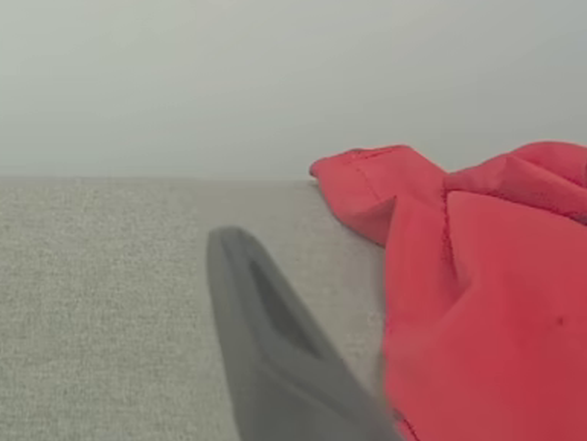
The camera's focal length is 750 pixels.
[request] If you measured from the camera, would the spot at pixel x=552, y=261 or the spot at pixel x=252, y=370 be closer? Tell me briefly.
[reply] the spot at pixel x=252, y=370
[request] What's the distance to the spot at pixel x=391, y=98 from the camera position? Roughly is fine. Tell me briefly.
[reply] Depth: 24 inches.
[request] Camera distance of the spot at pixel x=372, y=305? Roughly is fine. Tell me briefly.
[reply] Approximately 14 inches.
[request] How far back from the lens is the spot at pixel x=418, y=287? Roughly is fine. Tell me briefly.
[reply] Maybe 13 inches.
